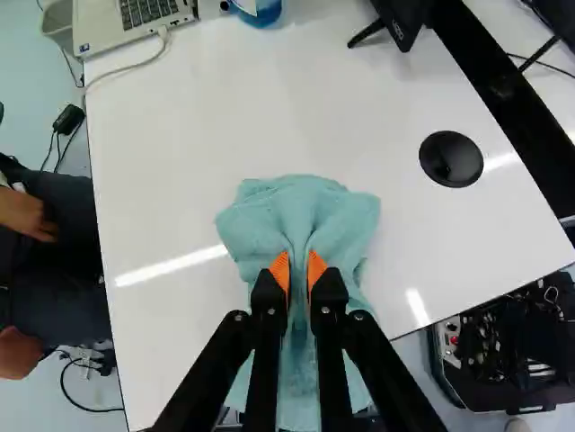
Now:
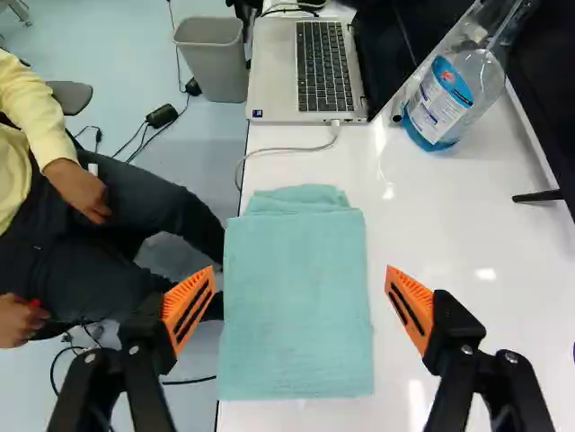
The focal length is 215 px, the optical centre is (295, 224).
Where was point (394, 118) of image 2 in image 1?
[222, 6]
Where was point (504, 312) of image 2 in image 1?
[346, 145]
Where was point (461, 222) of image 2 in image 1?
[299, 82]
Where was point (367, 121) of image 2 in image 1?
[195, 17]
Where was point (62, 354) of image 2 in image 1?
[67, 369]
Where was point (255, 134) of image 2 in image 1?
[89, 69]
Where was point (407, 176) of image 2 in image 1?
[243, 57]
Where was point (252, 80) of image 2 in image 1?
[75, 20]
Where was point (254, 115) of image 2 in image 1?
[82, 50]
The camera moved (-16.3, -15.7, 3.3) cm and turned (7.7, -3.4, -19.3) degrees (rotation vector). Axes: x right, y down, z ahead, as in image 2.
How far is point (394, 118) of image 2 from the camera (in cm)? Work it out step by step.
In image 1: (222, 6)
Lens distortion: too large to triangulate
Depth ≈ 39.6 cm
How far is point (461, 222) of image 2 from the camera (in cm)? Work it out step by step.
In image 1: (299, 82)
Lens distortion: small
Without the rotation = (299, 82) rotated by (-7.7, 3.4, 19.3) degrees = (350, 129)
Shift in x = 350 - 461 = -111 px
Pixels from centre = 350 - 295 = 55 px
Depth = (focal length · move right - pixels from centre · move ahead) / shift = (215 · (-16.3) - 55 · 3.3) / (-111) = (-3504.5 - 181.5) / (-111) = -3686 / (-111) = 33.2 cm
